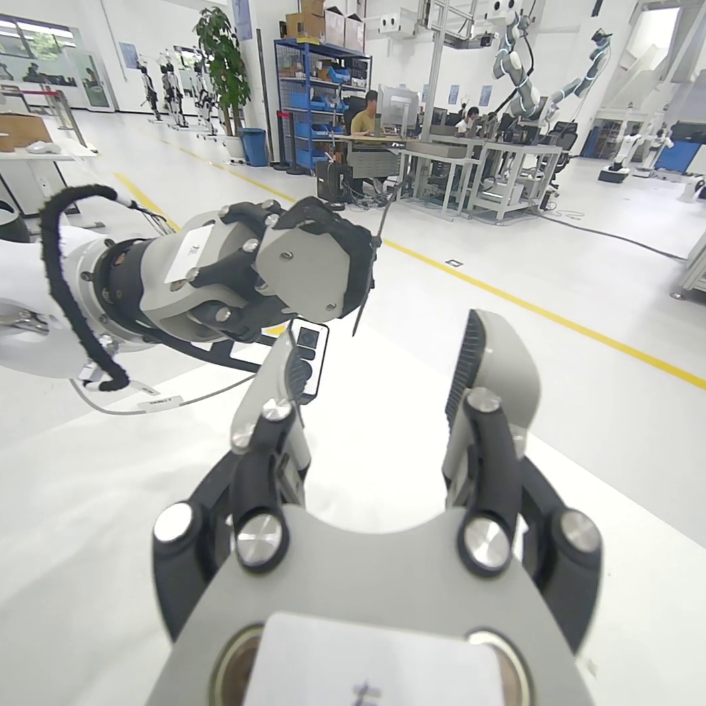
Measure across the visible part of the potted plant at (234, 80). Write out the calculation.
Physical span ~ 50.6 cm
Endpoints: (213, 86), (246, 77)
Span in pixels = sqrt((246 - 213)**2 + (86 - 77)**2) = 34 px
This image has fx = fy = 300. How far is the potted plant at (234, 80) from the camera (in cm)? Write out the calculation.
Depth = focal length * physical span / span in pixels = 300 * 50.6 / 34 = 446.5 cm
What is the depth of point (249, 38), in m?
4.152
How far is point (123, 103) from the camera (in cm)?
551.8
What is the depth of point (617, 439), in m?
1.239
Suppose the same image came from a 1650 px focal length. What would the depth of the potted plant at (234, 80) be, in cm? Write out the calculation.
Depth = focal length * physical span / span in pixels = 1650 * 50.6 / 34 = 2455.6 cm
